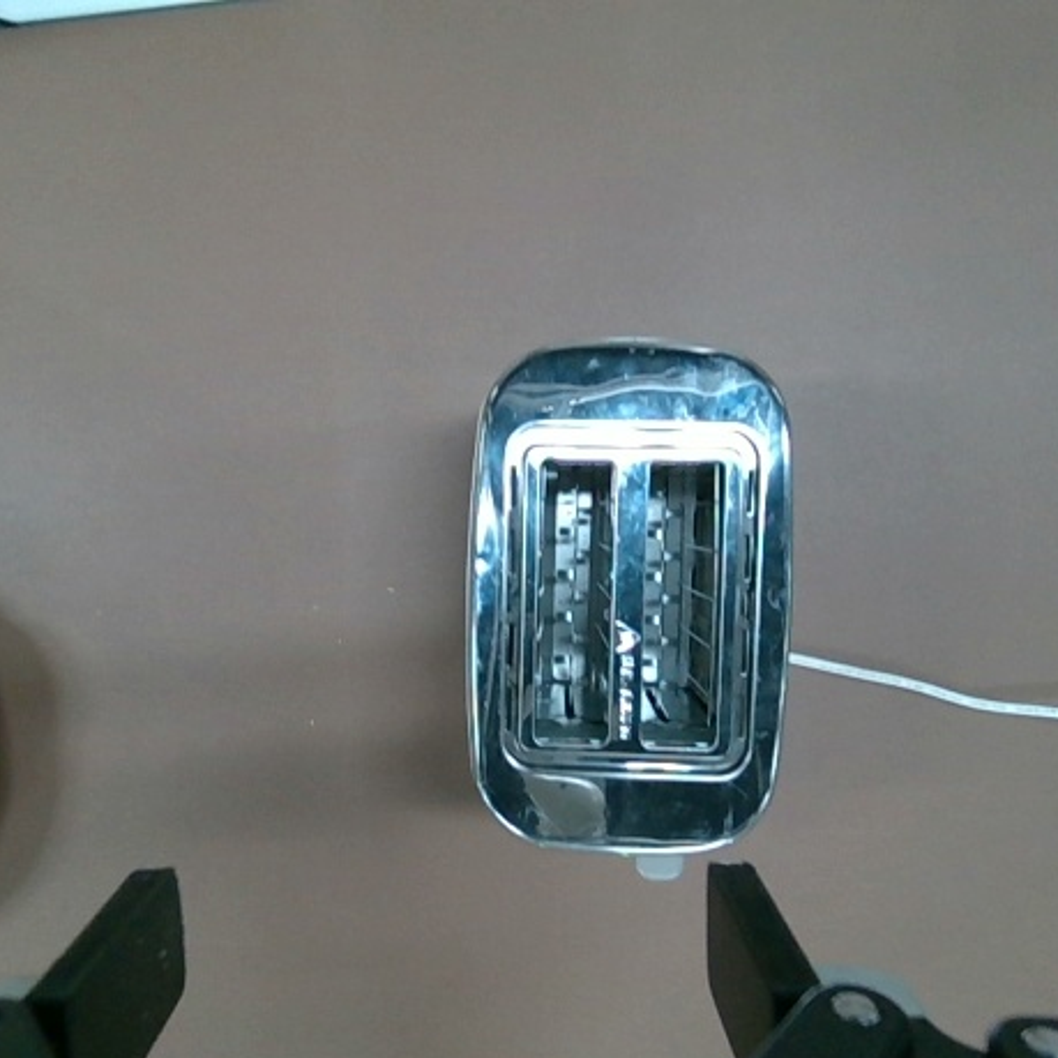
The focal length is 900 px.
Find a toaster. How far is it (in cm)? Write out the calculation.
Pixel: (632, 593)
Endpoints: (624, 853), (635, 341)
Size in pixels = sqrt((635 - 624)^2 + (853 - 341)^2) = 512 px
Actual size: about 24.7 cm
Depth = focal length * actual size / size in pixels = 900 * 24.7 / 512 = 43.4 cm
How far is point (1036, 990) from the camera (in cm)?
60.3
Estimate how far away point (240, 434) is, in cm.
61.8
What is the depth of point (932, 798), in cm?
60.1
